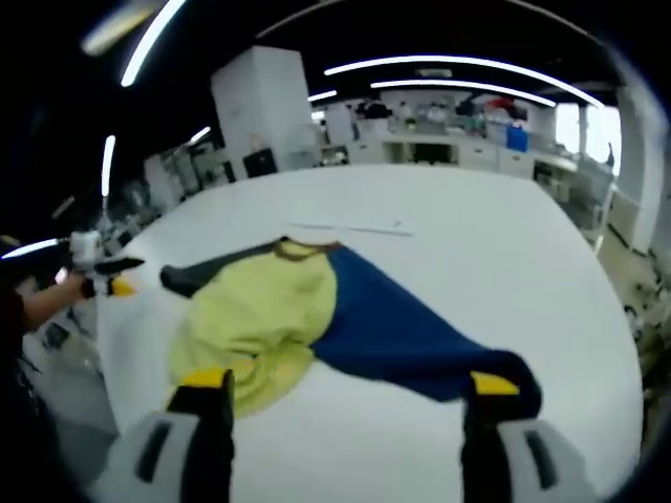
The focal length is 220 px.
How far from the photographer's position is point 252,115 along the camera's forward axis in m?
2.198

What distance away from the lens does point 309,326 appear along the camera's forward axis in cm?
24.4

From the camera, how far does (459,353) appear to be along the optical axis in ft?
0.562

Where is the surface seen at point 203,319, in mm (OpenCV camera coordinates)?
(-156, 54, 206)

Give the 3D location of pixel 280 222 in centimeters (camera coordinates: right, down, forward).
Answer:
(-15.8, -12.0, 52.2)

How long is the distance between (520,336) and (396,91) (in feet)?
20.082

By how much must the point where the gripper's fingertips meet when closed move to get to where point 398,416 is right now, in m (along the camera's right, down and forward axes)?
(0.036, 0.071, 0.029)

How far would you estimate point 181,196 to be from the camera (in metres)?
4.239

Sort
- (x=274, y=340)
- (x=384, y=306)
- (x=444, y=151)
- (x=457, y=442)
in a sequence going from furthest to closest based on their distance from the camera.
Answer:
1. (x=444, y=151)
2. (x=384, y=306)
3. (x=274, y=340)
4. (x=457, y=442)

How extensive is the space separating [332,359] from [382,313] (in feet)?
0.262

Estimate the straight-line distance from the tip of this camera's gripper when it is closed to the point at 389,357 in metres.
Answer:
0.084

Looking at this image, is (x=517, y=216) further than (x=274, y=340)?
Yes

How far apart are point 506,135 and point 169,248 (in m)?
2.687

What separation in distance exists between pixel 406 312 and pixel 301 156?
3.019 meters

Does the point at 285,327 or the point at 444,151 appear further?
the point at 444,151

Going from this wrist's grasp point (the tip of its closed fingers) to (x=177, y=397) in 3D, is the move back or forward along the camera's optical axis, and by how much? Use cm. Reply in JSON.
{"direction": "back", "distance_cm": 6.5}

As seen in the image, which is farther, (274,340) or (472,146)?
(472,146)

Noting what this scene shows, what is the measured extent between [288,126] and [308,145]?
1.746ft

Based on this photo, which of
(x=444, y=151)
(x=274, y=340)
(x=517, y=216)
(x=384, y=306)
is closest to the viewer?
(x=274, y=340)

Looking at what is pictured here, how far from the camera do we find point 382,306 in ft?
0.865

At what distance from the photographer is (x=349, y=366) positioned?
209mm

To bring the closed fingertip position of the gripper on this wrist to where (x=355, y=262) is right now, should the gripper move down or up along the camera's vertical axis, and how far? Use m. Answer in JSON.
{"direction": "up", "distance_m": 0.069}

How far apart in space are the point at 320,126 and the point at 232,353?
2.768 metres

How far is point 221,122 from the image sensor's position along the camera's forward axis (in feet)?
7.865

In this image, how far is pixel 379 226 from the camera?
16.59 inches

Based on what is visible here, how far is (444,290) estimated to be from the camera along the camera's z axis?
0.845 feet

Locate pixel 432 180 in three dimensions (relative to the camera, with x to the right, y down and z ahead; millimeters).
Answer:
(278, -284, 613)
